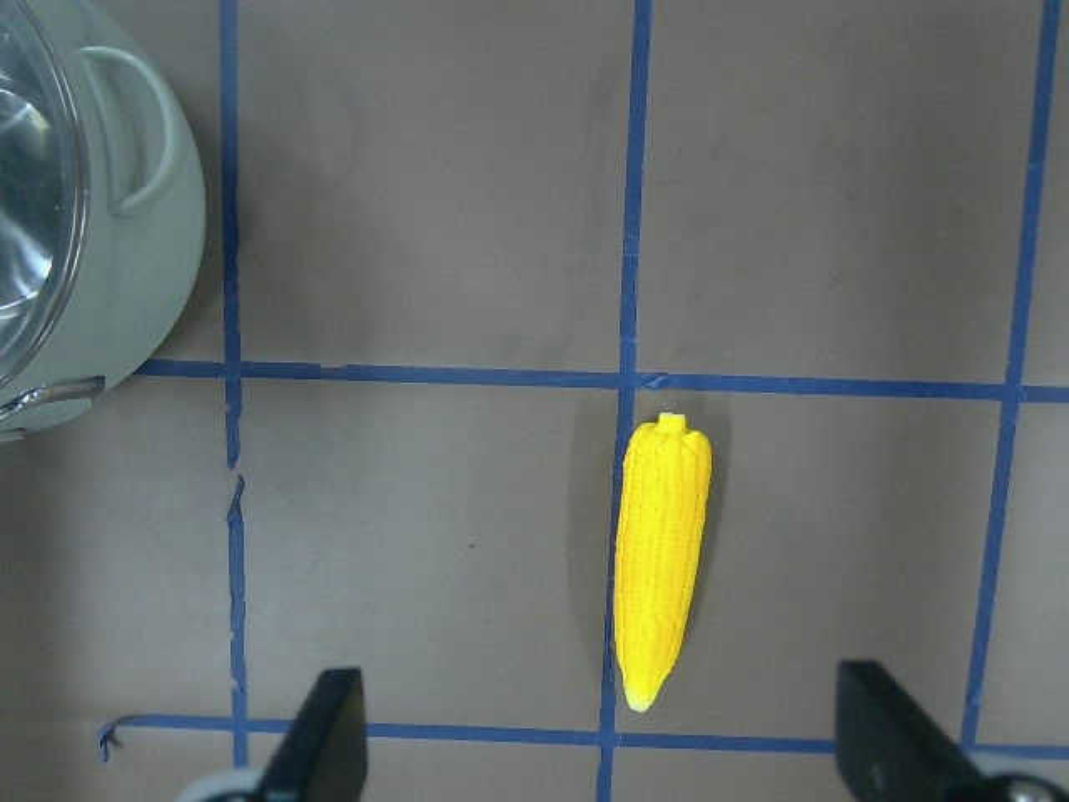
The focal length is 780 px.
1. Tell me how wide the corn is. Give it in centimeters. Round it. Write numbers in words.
five centimetres
